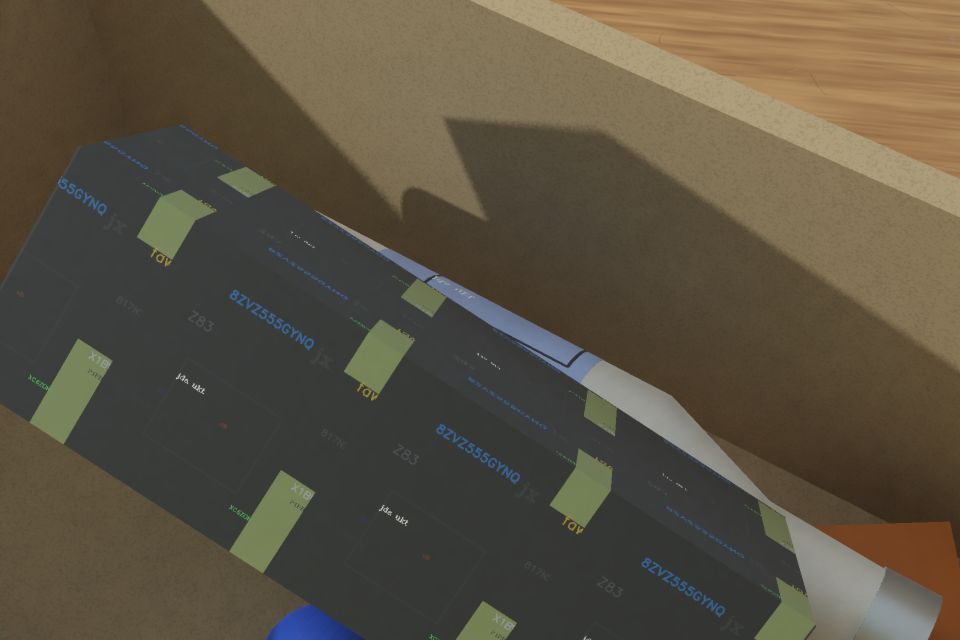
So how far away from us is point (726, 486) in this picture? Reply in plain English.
Its depth is about 38.2 centimetres.
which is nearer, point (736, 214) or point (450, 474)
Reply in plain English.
Point (450, 474) is closer to the camera.
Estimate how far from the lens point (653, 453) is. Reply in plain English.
About 36.8 centimetres.
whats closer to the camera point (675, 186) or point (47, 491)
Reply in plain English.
Closer: point (675, 186)
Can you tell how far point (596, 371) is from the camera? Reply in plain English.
Around 41.4 centimetres.
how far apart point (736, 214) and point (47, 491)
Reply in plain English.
Best guess: 25.6 centimetres.
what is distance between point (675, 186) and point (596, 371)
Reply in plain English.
They're about 5.8 centimetres apart.
